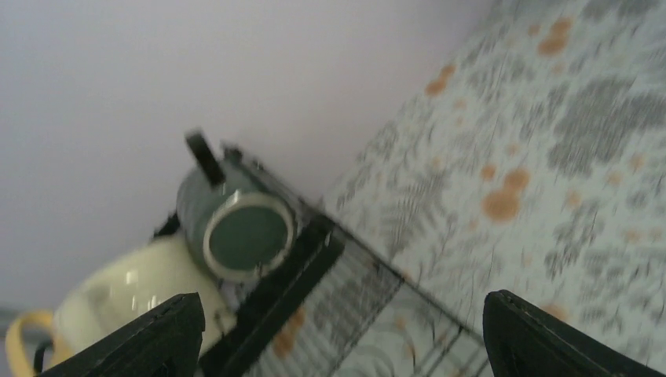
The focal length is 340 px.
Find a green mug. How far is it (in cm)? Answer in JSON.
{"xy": [239, 225], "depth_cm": 25.7}
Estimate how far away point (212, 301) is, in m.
0.248
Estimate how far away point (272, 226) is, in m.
0.270
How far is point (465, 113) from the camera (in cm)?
54.0
